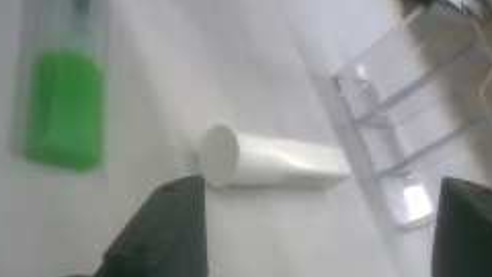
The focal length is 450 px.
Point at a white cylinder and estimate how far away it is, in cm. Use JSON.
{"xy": [247, 159], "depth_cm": 19.0}
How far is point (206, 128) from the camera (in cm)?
21.7
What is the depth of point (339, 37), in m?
0.371
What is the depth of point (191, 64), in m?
0.230
